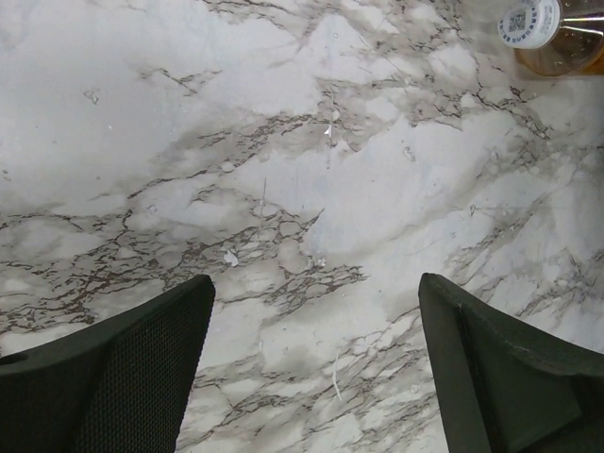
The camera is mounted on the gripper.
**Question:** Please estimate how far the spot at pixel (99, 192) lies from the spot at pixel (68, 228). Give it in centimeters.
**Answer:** approx. 2.0 cm

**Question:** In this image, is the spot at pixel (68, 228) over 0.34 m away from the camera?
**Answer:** no

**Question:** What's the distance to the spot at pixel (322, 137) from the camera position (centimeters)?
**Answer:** approx. 22.4 cm

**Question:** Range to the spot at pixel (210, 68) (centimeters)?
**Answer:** approx. 18.9 cm

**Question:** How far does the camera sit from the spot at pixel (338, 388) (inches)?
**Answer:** approx. 10.7 in

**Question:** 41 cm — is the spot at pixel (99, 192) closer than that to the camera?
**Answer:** yes

